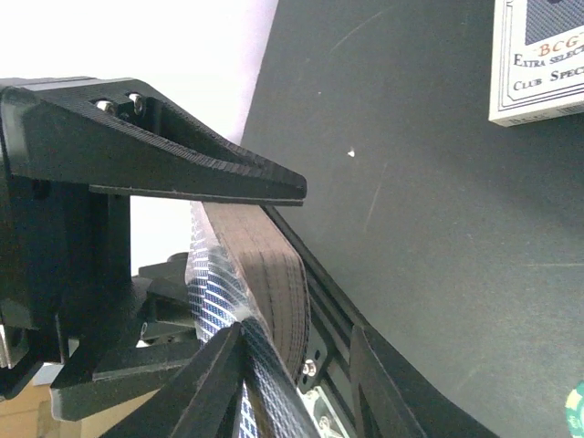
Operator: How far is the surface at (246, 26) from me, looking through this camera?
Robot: about 0.517 m
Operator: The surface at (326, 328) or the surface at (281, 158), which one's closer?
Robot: the surface at (326, 328)
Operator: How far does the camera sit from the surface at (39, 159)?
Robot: about 0.090 m
